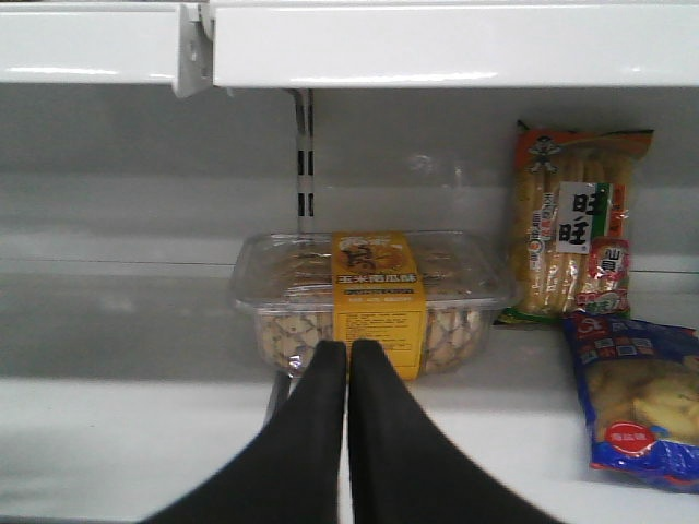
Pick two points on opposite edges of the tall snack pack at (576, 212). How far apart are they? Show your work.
Actual span ~ 18.3 cm
Opposite edges: (568, 312), (584, 132)
Apparent span = sqrt((584 - 568)**2 + (312 - 132)**2) = 181 px
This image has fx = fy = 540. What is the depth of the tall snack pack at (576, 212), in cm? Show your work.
Distance = focal length * actual span / apparent span = 540 * 18.3 / 181 = 54.6 cm
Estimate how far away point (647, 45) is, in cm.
19.2
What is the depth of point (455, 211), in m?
0.617
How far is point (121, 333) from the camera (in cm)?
55.1
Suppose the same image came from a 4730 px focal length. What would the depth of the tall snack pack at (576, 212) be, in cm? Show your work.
Distance = focal length * actual span / apparent span = 4730 * 18.3 / 181 = 478.2 cm
